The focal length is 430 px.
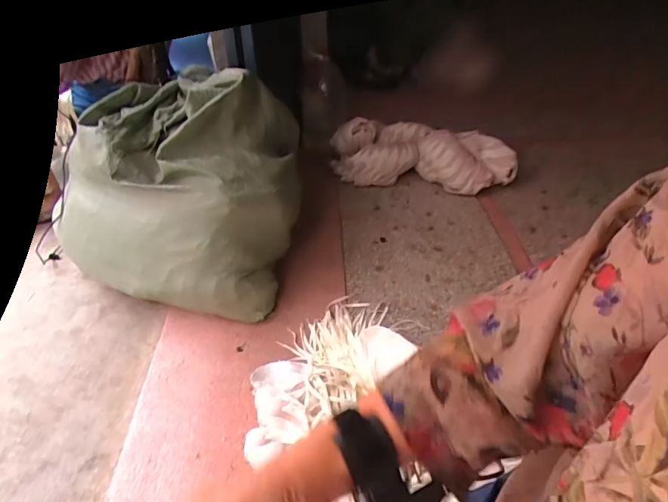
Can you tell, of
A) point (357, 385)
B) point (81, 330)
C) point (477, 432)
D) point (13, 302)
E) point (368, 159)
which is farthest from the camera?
point (368, 159)

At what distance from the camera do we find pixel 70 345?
45.39 inches

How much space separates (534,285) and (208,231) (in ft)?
2.918

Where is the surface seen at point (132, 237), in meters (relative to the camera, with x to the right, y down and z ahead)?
(-0.508, -0.033, 1.074)

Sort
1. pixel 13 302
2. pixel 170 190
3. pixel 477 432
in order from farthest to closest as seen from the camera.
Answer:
pixel 13 302
pixel 170 190
pixel 477 432

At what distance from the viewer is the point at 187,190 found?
1048mm

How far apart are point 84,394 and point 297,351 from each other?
523mm

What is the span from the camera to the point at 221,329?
3.776 feet

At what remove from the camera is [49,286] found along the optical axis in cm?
136.9

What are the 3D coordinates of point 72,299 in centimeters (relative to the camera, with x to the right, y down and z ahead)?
(-78.6, 14.6, 127.9)

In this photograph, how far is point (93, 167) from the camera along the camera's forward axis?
3.444 feet

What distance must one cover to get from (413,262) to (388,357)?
0.443 m

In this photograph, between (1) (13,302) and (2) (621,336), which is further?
(1) (13,302)

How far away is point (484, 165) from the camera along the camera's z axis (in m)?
1.738

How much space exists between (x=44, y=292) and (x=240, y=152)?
0.823 meters

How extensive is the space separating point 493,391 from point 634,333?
99mm

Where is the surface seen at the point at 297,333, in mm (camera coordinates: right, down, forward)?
(-99, 222, 1155)

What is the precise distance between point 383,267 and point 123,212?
0.762 meters

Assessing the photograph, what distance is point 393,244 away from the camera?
145.2 cm

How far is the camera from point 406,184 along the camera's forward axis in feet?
5.581

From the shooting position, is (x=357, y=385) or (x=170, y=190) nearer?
(x=357, y=385)

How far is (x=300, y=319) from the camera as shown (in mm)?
1191

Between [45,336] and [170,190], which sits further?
[45,336]
